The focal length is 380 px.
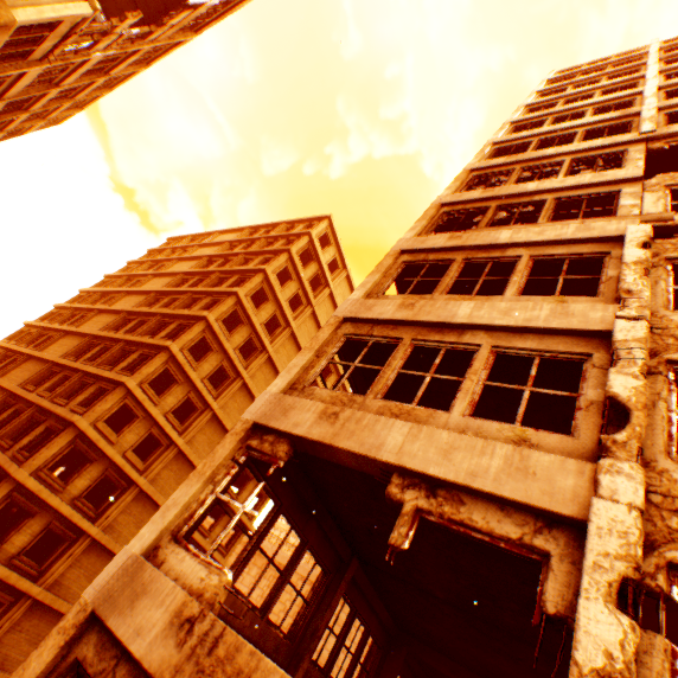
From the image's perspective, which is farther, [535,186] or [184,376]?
[184,376]

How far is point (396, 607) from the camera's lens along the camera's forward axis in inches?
395

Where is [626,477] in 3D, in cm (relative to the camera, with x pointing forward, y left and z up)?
(366, -279, -135)

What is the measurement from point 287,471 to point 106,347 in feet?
79.5

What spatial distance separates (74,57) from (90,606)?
21.6m

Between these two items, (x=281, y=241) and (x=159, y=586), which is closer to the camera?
(x=159, y=586)

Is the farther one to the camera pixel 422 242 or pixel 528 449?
pixel 422 242

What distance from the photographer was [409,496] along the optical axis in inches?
174

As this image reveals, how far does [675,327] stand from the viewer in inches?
206

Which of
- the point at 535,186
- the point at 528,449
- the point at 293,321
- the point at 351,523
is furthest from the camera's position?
the point at 293,321

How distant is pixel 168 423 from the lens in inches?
867

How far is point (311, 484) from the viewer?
7.37 meters

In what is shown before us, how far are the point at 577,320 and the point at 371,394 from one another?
329 cm

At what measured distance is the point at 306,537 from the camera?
25.0 feet

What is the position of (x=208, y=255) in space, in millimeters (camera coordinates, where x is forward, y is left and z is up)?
(35070, 12080, 7610)

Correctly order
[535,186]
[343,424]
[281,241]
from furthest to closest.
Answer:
[281,241] > [535,186] > [343,424]

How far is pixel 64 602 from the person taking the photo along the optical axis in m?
18.1

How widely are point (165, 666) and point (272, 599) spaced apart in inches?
148

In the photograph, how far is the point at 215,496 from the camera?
214 inches

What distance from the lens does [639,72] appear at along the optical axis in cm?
1786

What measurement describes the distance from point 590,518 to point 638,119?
14.6 meters

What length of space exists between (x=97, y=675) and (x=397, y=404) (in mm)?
4632

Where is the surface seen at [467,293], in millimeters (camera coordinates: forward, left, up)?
(9986, -3340, 1170)
